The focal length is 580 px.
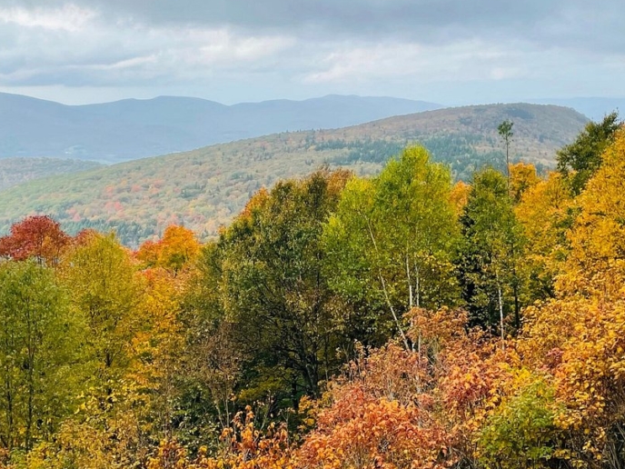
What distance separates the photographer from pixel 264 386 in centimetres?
3312

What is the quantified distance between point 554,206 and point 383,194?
1982 cm

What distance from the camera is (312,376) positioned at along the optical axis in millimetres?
32904

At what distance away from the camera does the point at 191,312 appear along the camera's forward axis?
38505mm

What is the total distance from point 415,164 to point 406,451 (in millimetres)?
20678

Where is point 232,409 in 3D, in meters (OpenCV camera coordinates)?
(-4.42, 9.65, 32.16)

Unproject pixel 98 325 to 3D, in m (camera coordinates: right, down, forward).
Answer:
(-12.54, 5.36, 34.27)

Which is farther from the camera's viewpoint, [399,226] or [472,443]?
[399,226]

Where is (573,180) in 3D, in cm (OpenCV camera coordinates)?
(2109, -436, 4627)

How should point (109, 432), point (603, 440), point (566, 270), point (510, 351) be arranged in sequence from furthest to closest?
point (566, 270)
point (109, 432)
point (510, 351)
point (603, 440)

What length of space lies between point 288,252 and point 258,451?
748 inches

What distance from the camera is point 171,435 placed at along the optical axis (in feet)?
66.6

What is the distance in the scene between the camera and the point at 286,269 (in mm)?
31826

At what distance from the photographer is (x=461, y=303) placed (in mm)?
32758

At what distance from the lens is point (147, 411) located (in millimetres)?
25161

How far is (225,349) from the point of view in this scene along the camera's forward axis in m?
29.4

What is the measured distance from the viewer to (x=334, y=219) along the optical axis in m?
30.7

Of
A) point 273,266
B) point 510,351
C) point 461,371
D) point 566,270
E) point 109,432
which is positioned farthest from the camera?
point 273,266

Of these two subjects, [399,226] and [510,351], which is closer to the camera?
[510,351]

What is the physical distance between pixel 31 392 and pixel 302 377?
53.1 feet

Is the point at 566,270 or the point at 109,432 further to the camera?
the point at 566,270

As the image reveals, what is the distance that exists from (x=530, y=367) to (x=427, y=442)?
427cm

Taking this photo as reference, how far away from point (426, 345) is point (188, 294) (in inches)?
752
